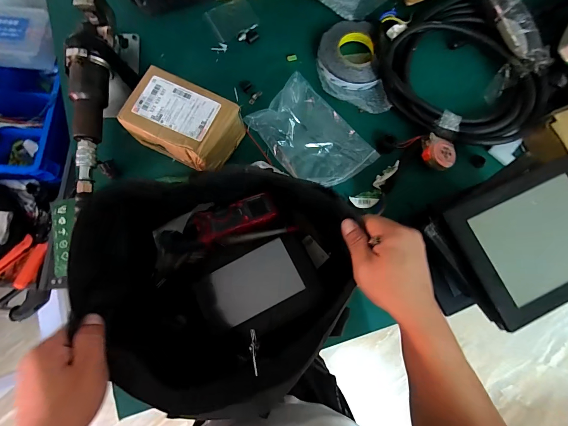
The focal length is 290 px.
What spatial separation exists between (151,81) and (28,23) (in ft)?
1.559

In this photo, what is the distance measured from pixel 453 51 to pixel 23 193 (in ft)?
3.317

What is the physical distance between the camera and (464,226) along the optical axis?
381mm

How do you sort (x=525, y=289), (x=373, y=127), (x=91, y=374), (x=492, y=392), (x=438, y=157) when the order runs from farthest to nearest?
(x=492, y=392), (x=373, y=127), (x=438, y=157), (x=525, y=289), (x=91, y=374)

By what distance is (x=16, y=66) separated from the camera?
0.683 meters

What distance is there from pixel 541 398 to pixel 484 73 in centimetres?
144.6

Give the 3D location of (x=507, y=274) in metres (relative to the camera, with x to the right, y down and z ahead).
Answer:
(0.370, 0.102, 0.480)

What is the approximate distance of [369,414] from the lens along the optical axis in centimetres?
110.8

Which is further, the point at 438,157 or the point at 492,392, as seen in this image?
the point at 492,392

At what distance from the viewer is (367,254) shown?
29.3 cm

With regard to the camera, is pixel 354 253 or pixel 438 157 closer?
pixel 354 253

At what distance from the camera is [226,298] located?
72.5 cm

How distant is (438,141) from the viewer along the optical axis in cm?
54.0

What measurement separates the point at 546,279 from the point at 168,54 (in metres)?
0.785

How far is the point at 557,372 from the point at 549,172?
1427 millimetres

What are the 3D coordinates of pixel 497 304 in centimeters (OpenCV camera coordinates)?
(26.9, 11.6, 36.4)

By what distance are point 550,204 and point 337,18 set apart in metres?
0.524

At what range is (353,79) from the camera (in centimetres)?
58.4

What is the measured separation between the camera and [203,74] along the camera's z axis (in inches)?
23.65

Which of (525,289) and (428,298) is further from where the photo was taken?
(525,289)

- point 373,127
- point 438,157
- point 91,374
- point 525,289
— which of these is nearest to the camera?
point 91,374

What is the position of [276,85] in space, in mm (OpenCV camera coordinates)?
(-15, -267, 606)

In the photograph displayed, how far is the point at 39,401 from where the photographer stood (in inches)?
9.41
